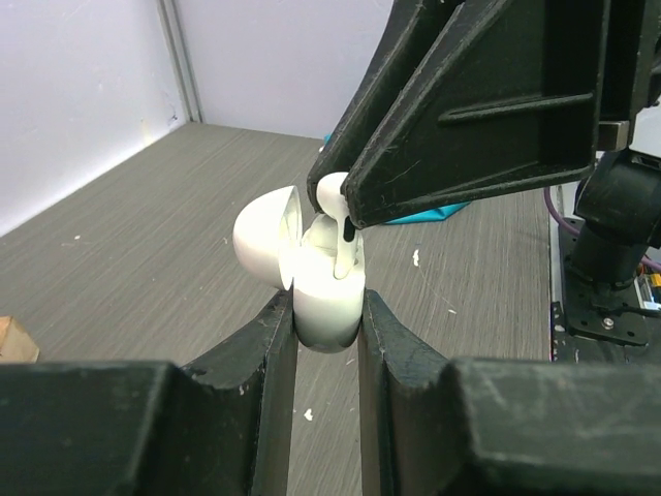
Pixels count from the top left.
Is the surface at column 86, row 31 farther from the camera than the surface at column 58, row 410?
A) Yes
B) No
A

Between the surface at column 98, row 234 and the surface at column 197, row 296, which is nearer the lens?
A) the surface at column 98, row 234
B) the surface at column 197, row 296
B

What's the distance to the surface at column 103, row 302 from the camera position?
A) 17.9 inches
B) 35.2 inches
A

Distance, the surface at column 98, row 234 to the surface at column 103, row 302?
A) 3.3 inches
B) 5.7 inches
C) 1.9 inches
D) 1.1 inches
B

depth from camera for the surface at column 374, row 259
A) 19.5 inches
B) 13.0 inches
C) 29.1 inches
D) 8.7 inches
A

